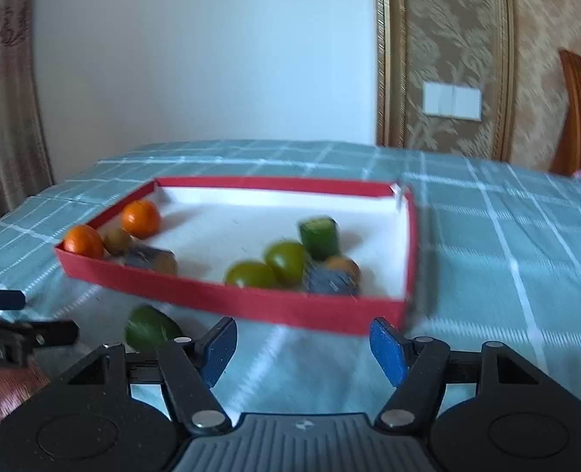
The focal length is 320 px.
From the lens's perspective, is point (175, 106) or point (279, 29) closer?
point (279, 29)

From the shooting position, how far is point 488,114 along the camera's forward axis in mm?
736

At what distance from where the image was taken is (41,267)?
284 mm

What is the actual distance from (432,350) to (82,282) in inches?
11.68

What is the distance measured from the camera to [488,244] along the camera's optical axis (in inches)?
10.99

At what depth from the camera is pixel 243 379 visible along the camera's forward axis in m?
0.169

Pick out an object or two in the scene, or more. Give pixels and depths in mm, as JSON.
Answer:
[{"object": "shallow red box", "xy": [264, 302], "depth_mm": 194}, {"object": "cut green fruit", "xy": [150, 329], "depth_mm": 176}]

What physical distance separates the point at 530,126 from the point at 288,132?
0.776 m

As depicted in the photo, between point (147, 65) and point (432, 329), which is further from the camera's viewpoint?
point (147, 65)

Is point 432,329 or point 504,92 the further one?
point 504,92

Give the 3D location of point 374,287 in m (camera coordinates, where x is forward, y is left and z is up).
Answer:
(0.233, -0.063, -0.038)

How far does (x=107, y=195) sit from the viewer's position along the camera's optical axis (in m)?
0.465

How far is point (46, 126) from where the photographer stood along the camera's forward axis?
94.6 centimetres

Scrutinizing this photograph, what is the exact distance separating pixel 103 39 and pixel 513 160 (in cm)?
140.6

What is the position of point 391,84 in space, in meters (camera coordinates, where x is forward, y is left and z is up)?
(0.733, -0.254, 0.390)

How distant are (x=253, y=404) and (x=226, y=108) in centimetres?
89.4

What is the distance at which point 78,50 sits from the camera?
81.3 cm

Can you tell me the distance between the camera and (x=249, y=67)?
0.834 m
